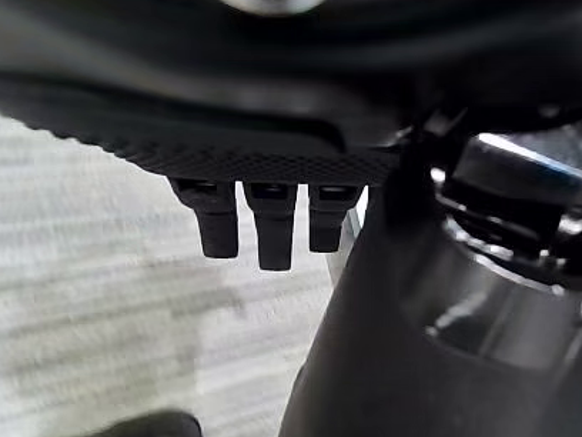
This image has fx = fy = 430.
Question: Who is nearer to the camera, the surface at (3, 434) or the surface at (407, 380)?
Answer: The surface at (407, 380).

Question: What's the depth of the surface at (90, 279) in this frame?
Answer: 23.0 inches.

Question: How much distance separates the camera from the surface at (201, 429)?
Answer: 22.3 inches.

